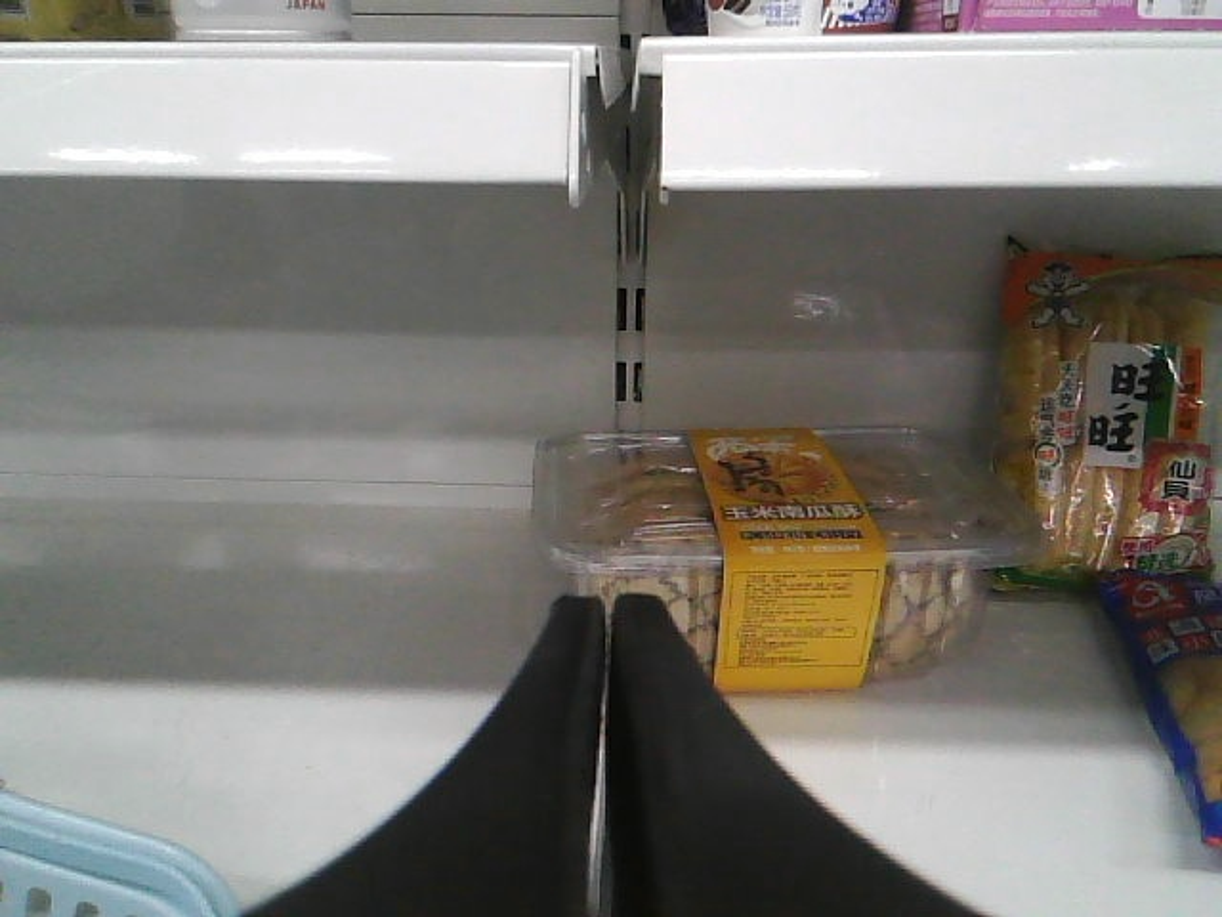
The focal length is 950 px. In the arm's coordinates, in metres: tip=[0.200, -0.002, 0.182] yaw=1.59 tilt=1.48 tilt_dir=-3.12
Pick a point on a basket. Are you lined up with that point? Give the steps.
Basket: pixel (69, 864)
Going straight down, the gripper lands: below the picture
Error right in the picture ≈ -0.172 m
Error up in the picture ≈ 0.122 m
Picture right, in the arm's axes = (cos(yaw), sin(yaw)) = (cos(1.59), sin(1.59)) = (-0.019, 1.000)
Picture up, in the arm's axes = (-sin(yaw), cos(yaw)) = (-1.000, -0.019)
Move = error right × picture right + error up × picture up = -0.172 × (-0.019, 1.000) + 0.122 × (-1.000, -0.019) = (-0.119, -0.174) m
Target = tip + move = (0.200, -0.002) + (-0.119, -0.174) = (0.081, -0.176) m
Length of the move = √((-0.119)² + (-0.174)²) = 0.211 m
Lined up (within 0.02 m)? 0.211 ≥ 0.02, so no
